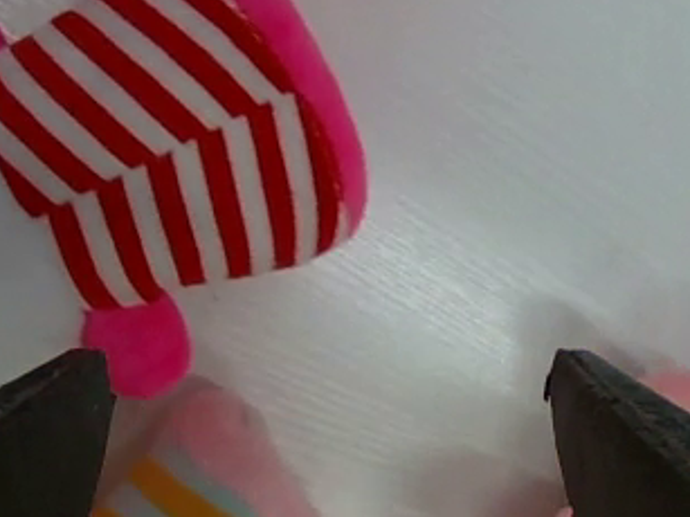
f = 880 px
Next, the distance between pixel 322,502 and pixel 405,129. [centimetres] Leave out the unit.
13.5

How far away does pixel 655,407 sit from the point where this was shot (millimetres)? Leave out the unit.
110

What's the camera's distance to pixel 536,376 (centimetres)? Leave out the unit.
33.7

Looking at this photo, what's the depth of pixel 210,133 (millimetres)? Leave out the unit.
201

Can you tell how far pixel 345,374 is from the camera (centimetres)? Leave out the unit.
30.9

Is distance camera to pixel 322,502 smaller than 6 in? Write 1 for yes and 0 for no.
0

